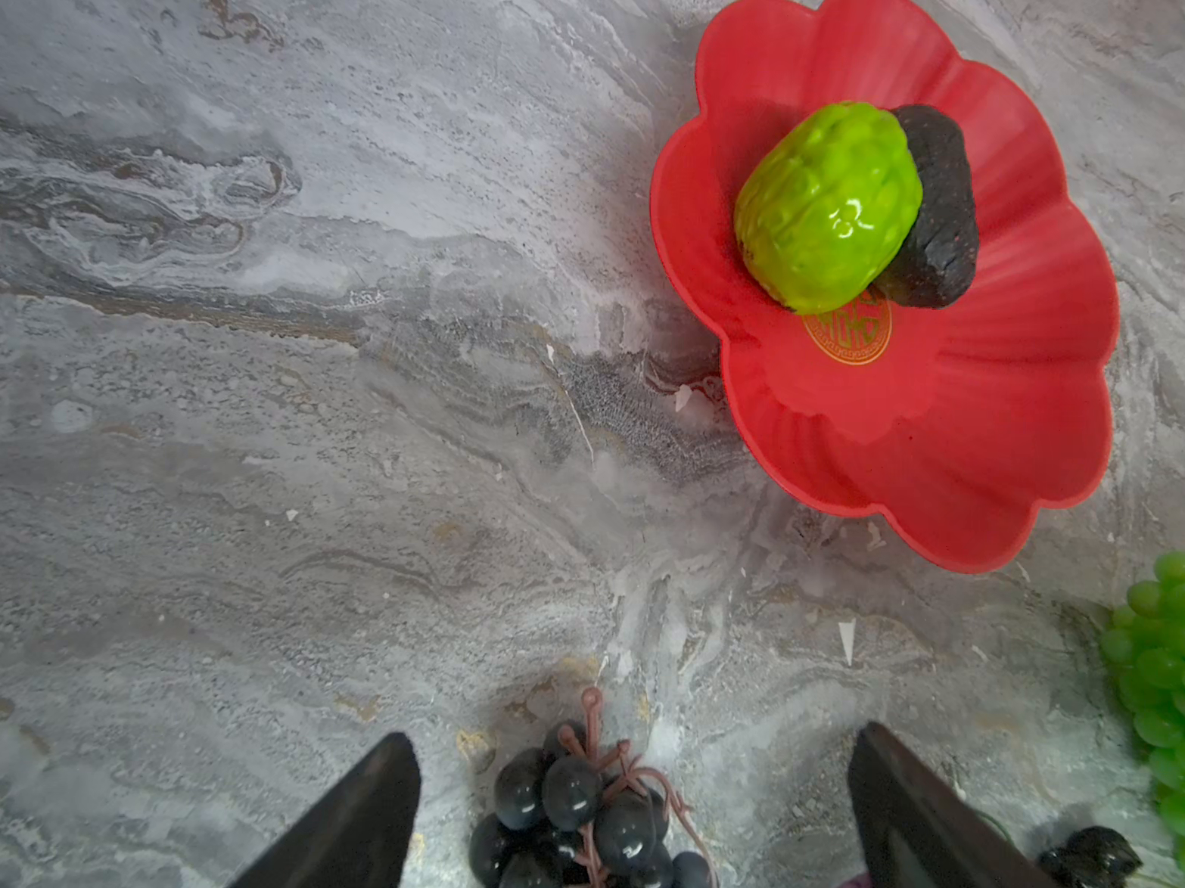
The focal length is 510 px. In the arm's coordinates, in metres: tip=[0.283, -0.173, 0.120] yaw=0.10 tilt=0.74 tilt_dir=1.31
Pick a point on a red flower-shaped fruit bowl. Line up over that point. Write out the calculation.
Red flower-shaped fruit bowl: at (937, 419)
Going straight down, the gripper lands at: (540, 670)
Error right in the image ≈ 0.208 m
Error up in the image ≈ 0.109 m
Image right, in the arm's axes = (cos(yaw), sin(yaw)) = (cos(0.10), sin(0.10)) = (0.995, 0.100)
Image up, in the arm's axes = (-sin(yaw), cos(yaw)) = (-0.100, 0.995)
Move = error right · image right + error up · image up = 0.208 · (0.995, 0.100) + 0.109 · (-0.100, 0.995) = (0.196, 0.129) m
Target = tip + move = (0.283, -0.173) + (0.196, 0.129) = (0.479, -0.044) m
Distance to move = √(0.196² + 0.129²) = 0.235 m
Lined up already (within 0.02 m)? 0.235 ≥ 0.02, so no
